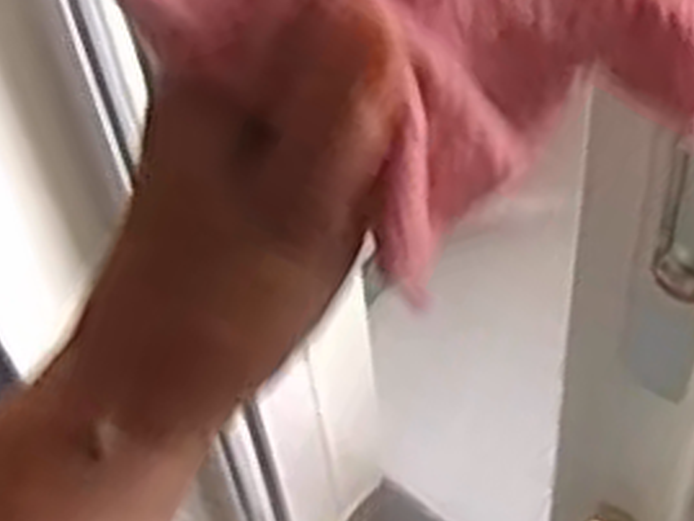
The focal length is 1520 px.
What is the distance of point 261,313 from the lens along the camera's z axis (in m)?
0.327

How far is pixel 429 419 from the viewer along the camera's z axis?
1.844m

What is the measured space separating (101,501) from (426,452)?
151.8 centimetres

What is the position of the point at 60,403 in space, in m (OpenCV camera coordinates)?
(-0.063, 0.032, 0.339)

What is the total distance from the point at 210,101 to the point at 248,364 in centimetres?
5.9

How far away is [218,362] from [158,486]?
0.125 feet

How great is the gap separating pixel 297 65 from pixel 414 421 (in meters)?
1.561

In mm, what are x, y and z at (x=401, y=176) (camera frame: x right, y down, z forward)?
(11, -18, 319)

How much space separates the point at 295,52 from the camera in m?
0.308

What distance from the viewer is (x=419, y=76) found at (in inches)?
12.35

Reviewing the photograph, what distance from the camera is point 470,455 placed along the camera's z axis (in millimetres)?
1833

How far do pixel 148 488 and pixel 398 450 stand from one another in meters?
1.527

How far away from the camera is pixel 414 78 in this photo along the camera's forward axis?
313 mm

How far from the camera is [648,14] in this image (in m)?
0.327

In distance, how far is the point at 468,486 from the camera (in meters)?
1.831

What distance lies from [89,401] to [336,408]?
115.6 centimetres

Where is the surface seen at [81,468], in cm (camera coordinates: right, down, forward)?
(-5.9, 4.6, 33.8)

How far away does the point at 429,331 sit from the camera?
1816 millimetres
